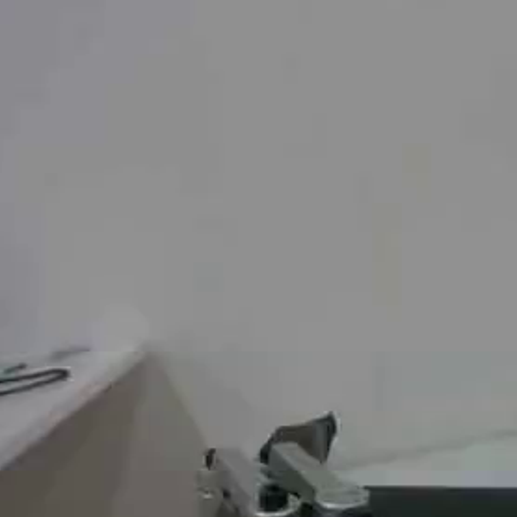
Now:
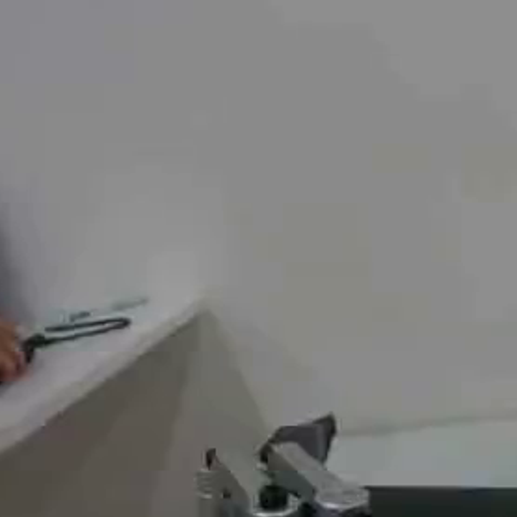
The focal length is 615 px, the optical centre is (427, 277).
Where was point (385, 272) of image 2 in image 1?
[333, 307]
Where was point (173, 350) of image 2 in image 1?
[118, 398]
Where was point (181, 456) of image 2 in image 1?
[129, 509]
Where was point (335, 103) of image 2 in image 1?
[274, 141]
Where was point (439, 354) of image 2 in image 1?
[392, 386]
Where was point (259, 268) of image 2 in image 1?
[204, 309]
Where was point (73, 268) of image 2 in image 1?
[8, 319]
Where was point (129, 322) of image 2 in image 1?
[67, 373]
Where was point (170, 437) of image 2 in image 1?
[118, 488]
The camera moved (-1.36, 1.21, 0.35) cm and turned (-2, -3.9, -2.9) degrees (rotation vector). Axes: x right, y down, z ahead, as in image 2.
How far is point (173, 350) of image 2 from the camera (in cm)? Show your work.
Match in image 1: (118, 398)
Lens distortion: small
Corrected for the turn = (118, 398) rotated by (2, 3.9, 2.9) degrees = (165, 358)
Shift in x = 165 - 173 = -8 px, too small to triangulate
Depth ~ 81.9 cm
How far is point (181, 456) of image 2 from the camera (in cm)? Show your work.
Match in image 1: (129, 509)
Lens distortion: small
Corrected for the turn = (129, 509) rotated by (2, 3.9, 2.9) degrees = (172, 465)
Shift in x = 172 - 181 = -9 px, too small to triangulate
Depth ~ 86.4 cm
